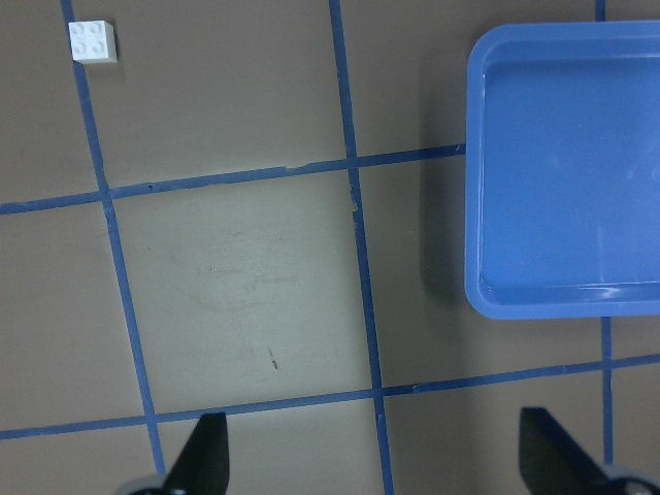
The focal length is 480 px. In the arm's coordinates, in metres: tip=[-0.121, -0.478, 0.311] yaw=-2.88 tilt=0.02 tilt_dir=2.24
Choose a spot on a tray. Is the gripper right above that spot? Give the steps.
Tray: pixel (562, 154)
Spot straight below the gripper: (344, 264)
Gap right in the image ≈ 0.211 m
Gap up in the image ≈ 0.103 m
Image right, in the arm's axes = (cos(yaw), sin(yaw)) = (cos(-2.88), sin(-2.88)) = (-0.966, -0.259)
Image up, in the arm's axes = (-sin(yaw), cos(yaw)) = (0.259, -0.966)
Move = gap right · image right + gap up · image up = 0.211 · (-0.966, -0.259) + 0.103 · (0.259, -0.966) = (-0.177, -0.154) m
Goal = tip + move = (-0.121, -0.478) + (-0.177, -0.154) = (-0.298, -0.632) m
Distance to move = √((-0.177)² + (-0.154)²) = 0.235 m
Lined up (within 0.02 m)? 0.235 ≥ 0.02, so no
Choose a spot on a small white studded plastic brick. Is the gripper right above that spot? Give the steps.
Small white studded plastic brick: pixel (93, 36)
Spot straight below the gripper: (344, 264)
Gap right in the image ≈ -0.218 m
Gap up in the image ≈ 0.215 m
Image right, in the arm's axes = (cos(yaw), sin(yaw)) = (cos(-2.88), sin(-2.88)) = (-0.966, -0.259)
Image up, in the arm's axes = (-sin(yaw), cos(yaw)) = (0.259, -0.966)
Move = gap right · image right + gap up · image up = -0.218 · (-0.966, -0.259) + 0.215 · (0.259, -0.966) = (0.266, -0.151) m
Goal = tip + move = (-0.121, -0.478) + (0.266, -0.151) = (0.145, -0.629) m
Distance to move = √(0.266² + (-0.151)²) = 0.306 m
Lined up (within 0.02 m)? 0.306 ≥ 0.02, so no
